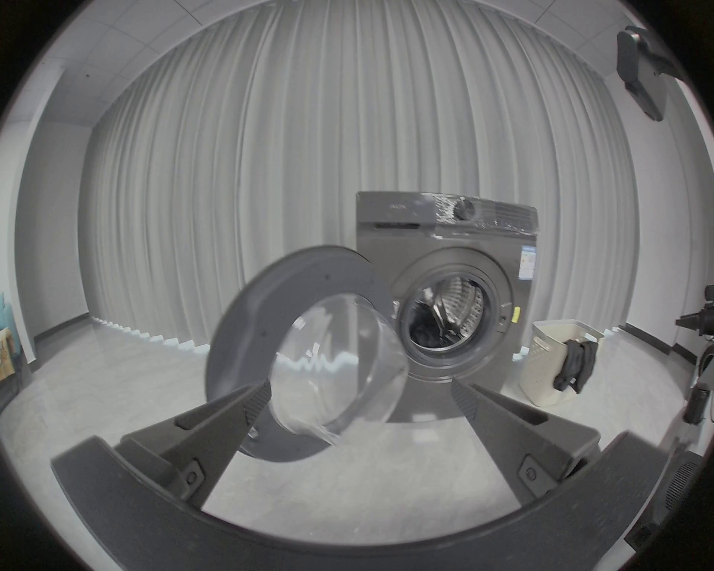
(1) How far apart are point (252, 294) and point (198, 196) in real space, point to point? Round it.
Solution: Roughly 116 cm.
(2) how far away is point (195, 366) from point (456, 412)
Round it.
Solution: Roughly 147 cm.
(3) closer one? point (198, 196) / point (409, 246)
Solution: Point (409, 246).
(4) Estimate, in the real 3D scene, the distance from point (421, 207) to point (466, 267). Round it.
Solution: Roughly 22 cm.
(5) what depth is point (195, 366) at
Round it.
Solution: Roughly 95 cm.
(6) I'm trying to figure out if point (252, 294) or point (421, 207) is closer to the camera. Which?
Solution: Point (252, 294).
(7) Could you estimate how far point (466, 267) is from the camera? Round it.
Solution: Roughly 53 cm.
